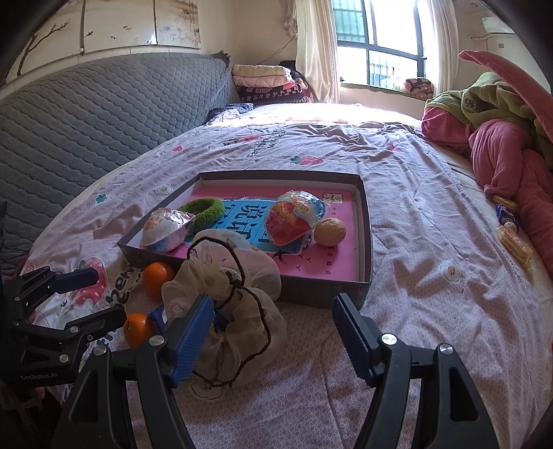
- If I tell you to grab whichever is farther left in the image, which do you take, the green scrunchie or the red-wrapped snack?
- The green scrunchie.
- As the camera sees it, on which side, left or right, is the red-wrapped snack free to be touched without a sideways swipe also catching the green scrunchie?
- Right.
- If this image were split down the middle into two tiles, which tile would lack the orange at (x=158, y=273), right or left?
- Right.
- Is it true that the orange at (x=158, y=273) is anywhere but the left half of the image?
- No.
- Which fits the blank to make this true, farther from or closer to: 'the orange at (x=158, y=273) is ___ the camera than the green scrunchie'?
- Closer to.
